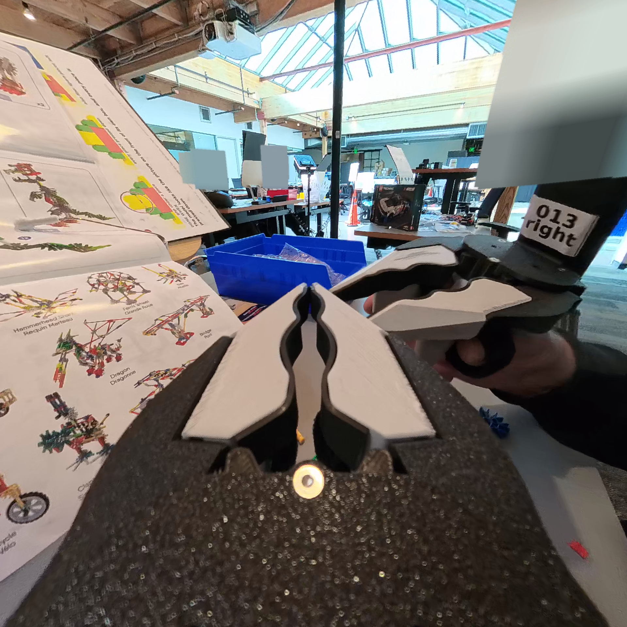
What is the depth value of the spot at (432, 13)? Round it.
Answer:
435 cm
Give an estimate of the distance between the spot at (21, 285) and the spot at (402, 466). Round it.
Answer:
24 cm
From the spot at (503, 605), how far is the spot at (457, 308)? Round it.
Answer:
11 cm
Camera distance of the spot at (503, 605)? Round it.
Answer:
4 cm
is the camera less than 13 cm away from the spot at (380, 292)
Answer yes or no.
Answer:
no
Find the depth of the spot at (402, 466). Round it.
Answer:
6 cm
